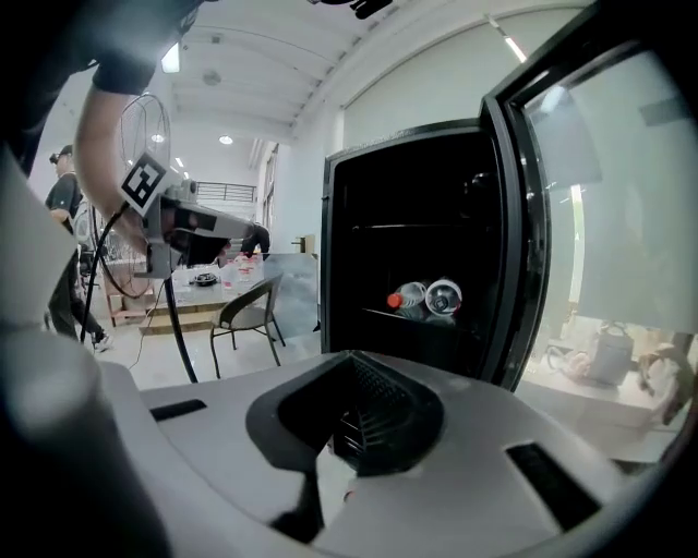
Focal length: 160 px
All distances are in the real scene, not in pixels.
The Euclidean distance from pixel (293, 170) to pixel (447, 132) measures 2.78 m.
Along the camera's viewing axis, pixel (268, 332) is 0.98 m out.
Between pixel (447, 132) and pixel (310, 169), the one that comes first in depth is pixel (447, 132).
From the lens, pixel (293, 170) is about 2.34 m away.
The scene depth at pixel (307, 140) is 1.94 m.
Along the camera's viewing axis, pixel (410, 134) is 0.25 m out.
